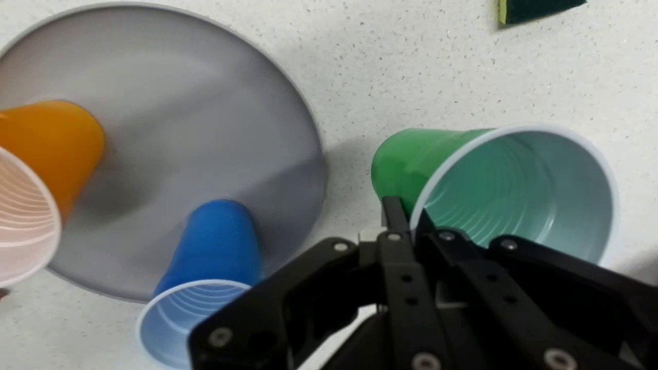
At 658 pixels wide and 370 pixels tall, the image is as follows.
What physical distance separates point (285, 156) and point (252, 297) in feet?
0.776

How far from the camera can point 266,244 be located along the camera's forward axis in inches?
14.25

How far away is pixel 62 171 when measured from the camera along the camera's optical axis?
21.2 centimetres

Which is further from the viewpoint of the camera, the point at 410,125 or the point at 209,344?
the point at 410,125

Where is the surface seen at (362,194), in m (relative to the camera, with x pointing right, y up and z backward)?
(0.029, -0.014, -0.367)

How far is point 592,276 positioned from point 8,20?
0.352 m

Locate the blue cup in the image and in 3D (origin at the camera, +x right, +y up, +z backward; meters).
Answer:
(218, 246), at (-0.081, -0.047, -0.266)

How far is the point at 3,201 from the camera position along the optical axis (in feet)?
0.824

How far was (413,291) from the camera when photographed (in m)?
0.091

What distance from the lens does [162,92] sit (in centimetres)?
28.7

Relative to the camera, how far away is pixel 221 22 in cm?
27.7

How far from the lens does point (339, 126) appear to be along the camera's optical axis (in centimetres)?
33.1

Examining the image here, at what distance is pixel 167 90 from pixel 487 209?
24.3 cm

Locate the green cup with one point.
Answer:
(437,154)

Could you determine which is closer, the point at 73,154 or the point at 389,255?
the point at 389,255

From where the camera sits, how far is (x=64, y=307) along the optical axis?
1.182 feet

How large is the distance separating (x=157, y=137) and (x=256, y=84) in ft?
0.298

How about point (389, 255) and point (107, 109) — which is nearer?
point (389, 255)

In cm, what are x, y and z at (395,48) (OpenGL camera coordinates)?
(5.2, 10.9, -30.9)
